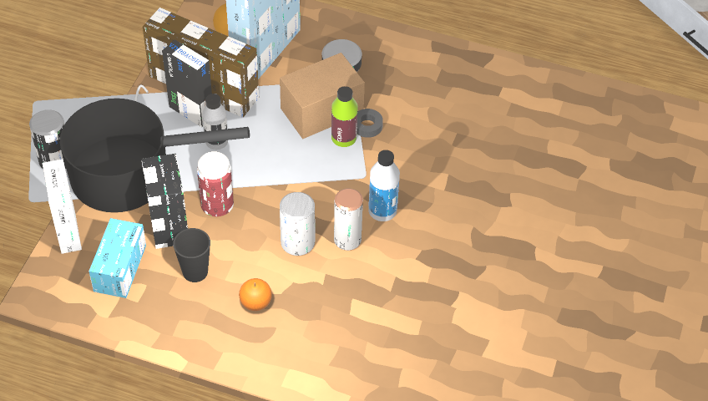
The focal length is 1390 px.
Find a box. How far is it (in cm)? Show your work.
Location: (317, 93)
Edge pixels: (283, 111), (361, 78)
Size in the image = √((361 - 283)² + (111 - 78)²) = 85 px
Real size ≈ 17.9 cm
Depth = focal length × real size / size in the image = 1390 × 17.9 / 85 = 292.7 cm
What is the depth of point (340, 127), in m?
2.791
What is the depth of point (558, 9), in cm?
411.2
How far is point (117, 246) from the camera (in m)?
2.592
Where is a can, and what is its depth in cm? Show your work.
Location: (47, 135)
Edge pixels: (33, 142), (59, 135)
Size in the image = √((59 - 33)² + (142 - 135)²) = 27 px
Real size ≈ 5.3 cm
Depth = focal length × real size / size in the image = 1390 × 5.3 / 27 = 272.9 cm
